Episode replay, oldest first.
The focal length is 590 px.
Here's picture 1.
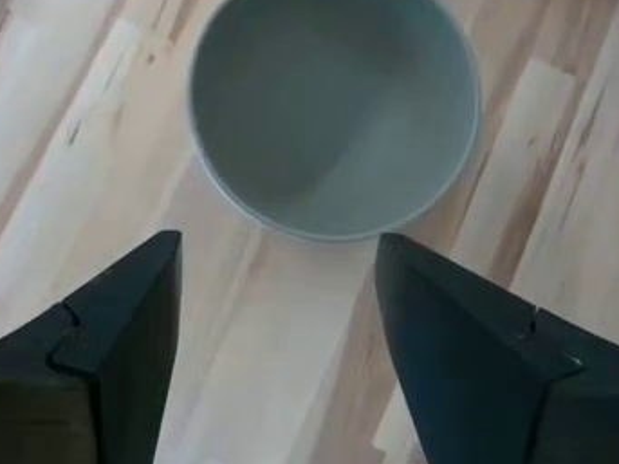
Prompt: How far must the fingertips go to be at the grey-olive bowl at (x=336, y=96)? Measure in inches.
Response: About 10.3 inches.

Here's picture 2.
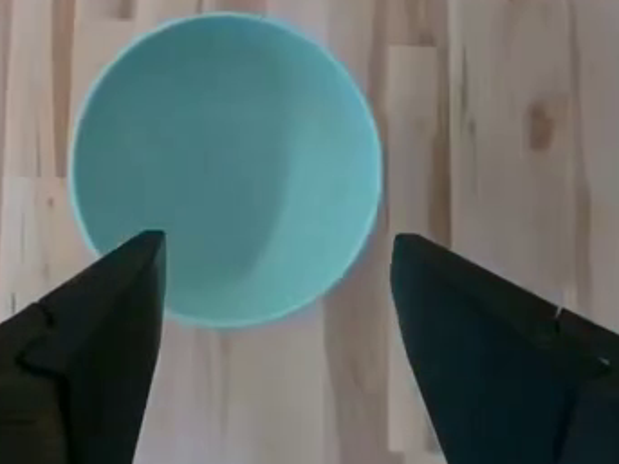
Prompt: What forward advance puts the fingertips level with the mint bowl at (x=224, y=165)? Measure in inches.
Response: About 9.2 inches.

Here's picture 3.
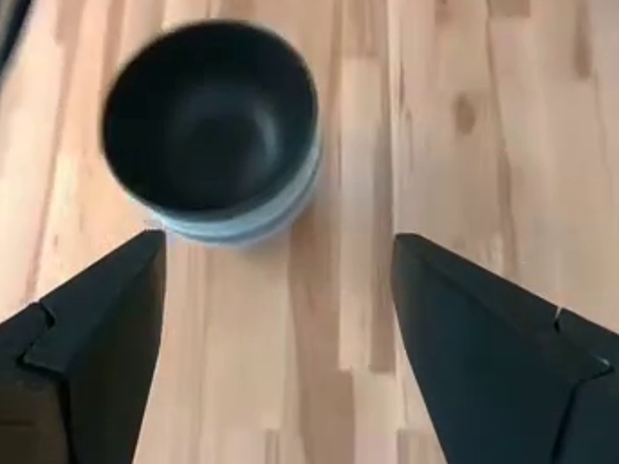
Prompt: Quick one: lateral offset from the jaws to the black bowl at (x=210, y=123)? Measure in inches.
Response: Left by 1.2 inches.

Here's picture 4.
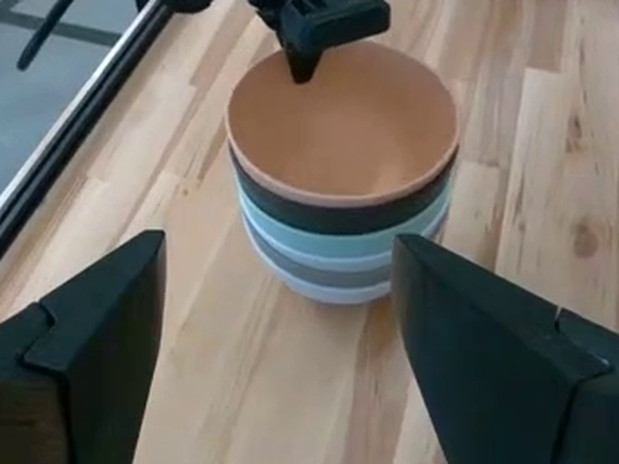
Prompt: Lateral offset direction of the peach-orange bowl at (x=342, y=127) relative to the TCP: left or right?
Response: Right.

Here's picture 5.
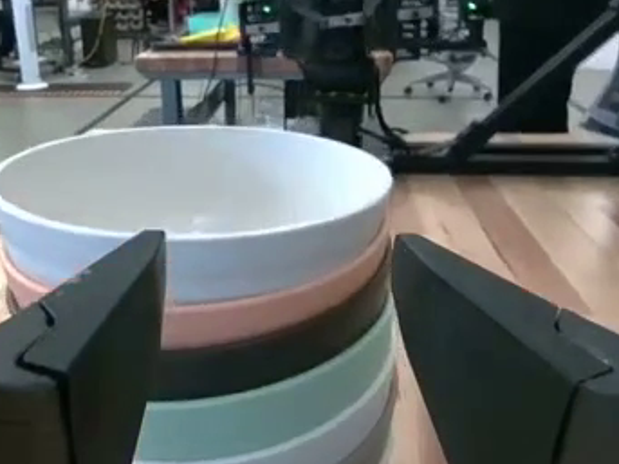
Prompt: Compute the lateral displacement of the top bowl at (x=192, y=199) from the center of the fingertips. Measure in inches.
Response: Left by 1.3 inches.

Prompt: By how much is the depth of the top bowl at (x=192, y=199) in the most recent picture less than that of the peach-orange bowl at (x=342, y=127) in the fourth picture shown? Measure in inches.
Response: 4.0 inches.

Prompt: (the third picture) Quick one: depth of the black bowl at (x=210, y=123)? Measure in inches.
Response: About 17.4 inches.

